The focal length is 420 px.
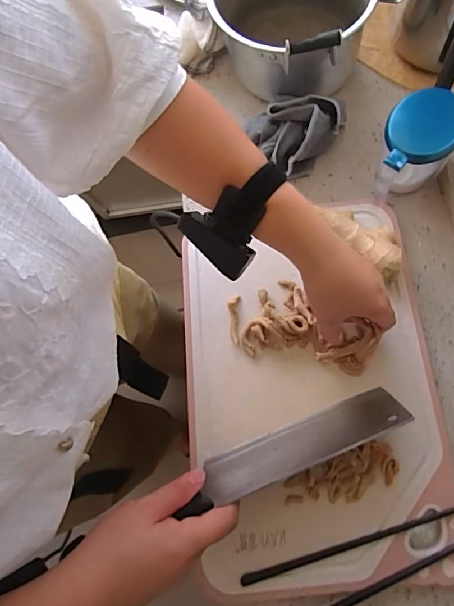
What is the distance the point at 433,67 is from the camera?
492 millimetres

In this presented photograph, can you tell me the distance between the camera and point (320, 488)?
1.365 ft

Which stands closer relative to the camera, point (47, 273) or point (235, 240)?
point (47, 273)

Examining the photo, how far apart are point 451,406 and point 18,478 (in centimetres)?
37.7

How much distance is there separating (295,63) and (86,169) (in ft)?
0.94

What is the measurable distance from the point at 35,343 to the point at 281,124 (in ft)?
1.18

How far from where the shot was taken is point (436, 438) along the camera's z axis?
41.0 cm

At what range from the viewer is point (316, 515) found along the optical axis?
41.5cm

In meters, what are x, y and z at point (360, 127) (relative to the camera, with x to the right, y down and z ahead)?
(0.175, -0.230, 0.495)

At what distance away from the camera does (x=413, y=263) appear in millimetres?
453

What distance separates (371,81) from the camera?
1.663 feet

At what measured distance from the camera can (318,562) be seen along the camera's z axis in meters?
0.41

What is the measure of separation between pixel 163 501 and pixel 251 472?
7.5 centimetres

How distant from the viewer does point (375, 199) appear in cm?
46.6

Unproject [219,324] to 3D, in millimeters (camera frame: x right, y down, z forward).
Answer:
(-3, 16, 468)

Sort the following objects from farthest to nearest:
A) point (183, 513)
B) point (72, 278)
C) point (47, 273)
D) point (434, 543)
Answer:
1. point (434, 543)
2. point (183, 513)
3. point (72, 278)
4. point (47, 273)

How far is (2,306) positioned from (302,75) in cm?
40.4

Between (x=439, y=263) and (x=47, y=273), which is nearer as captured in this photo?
(x=47, y=273)

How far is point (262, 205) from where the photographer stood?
0.31 m

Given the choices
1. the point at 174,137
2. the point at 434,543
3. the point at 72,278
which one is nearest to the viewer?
the point at 72,278

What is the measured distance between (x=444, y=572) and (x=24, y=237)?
0.43 meters

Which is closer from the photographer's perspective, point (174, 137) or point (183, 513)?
point (174, 137)

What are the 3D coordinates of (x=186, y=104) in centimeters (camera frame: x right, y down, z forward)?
(-2.6, -14.3, 28.3)
